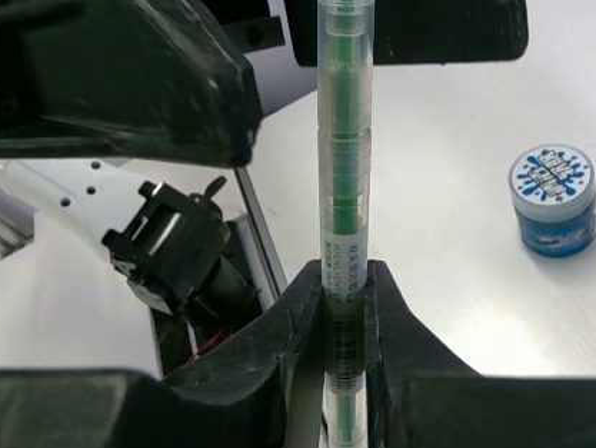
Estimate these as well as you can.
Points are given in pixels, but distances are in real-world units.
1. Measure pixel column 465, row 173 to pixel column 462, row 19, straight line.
~443 mm
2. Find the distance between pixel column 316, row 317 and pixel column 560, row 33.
~597 mm
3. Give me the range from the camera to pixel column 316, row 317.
~114 mm
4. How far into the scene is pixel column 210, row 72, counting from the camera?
~68 mm
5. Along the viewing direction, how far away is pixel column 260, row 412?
~65 mm
